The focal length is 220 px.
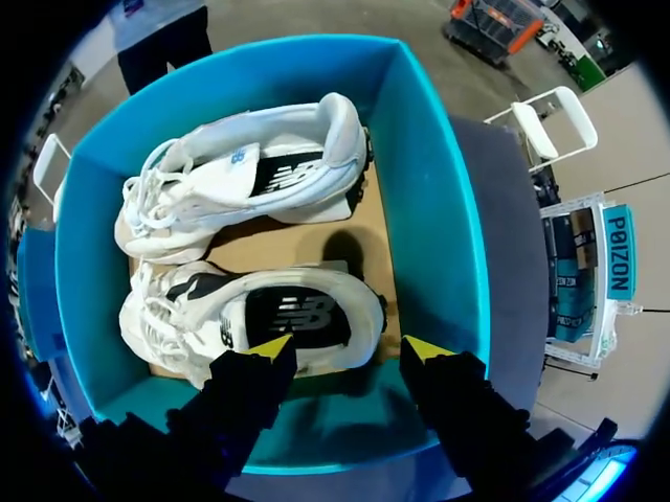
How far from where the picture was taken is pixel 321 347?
17.5 centimetres

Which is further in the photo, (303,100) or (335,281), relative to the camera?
(303,100)

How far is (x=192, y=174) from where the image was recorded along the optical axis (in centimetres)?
15.3

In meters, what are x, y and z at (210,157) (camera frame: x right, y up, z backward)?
(-0.124, 0.089, -0.154)

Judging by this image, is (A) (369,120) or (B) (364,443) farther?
(A) (369,120)

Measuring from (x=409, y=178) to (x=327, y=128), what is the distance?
7.7cm

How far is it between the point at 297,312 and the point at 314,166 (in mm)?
126

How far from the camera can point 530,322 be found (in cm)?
27.0

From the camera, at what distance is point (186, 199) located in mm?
102

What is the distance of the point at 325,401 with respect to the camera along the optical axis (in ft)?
0.547

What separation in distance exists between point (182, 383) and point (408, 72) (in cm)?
39.6

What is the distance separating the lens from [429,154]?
0.129 metres

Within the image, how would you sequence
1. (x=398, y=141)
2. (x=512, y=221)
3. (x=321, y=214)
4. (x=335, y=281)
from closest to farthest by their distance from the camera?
(x=335, y=281) < (x=398, y=141) < (x=321, y=214) < (x=512, y=221)

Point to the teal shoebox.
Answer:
(431, 220)

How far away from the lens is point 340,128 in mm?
115

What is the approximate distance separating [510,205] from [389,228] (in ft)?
0.730

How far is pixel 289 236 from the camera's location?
224 mm

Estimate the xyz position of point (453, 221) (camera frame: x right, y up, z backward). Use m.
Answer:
(0.062, 0.021, -0.119)
